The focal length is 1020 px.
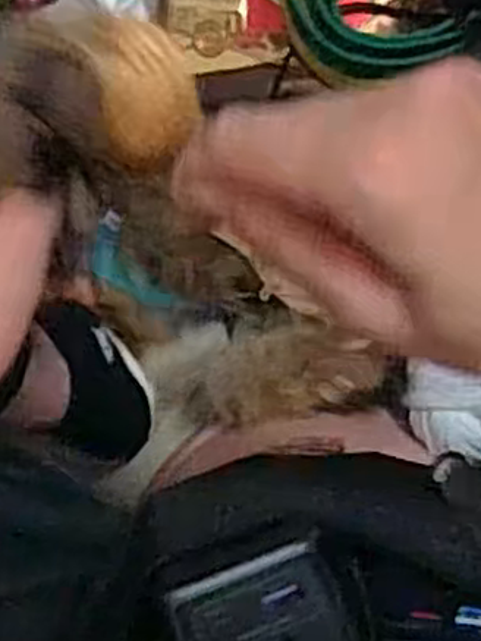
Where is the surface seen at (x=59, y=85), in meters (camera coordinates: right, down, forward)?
(-0.052, -0.067, 0.298)

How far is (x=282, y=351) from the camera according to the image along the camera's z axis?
0.619 metres

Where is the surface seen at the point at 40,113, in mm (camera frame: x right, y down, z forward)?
(-58, -60, 298)

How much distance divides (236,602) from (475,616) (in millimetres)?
82

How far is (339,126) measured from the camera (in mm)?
226

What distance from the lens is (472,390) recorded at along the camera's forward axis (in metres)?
0.610

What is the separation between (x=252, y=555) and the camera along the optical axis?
30.2cm

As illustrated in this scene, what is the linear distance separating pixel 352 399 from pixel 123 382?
14.2cm

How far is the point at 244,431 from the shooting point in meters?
0.646

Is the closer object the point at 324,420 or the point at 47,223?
the point at 47,223

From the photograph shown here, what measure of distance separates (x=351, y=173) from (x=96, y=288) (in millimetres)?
407

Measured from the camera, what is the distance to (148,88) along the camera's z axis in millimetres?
306

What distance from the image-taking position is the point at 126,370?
2.081ft

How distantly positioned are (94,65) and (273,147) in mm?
92

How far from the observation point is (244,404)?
62.9 cm

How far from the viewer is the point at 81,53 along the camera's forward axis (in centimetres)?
29.9

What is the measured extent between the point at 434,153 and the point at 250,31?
0.427 metres

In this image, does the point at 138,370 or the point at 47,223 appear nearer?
the point at 47,223

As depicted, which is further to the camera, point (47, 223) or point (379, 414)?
point (379, 414)

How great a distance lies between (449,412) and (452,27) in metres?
0.227

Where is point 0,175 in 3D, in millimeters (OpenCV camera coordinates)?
(-70, -42, 302)
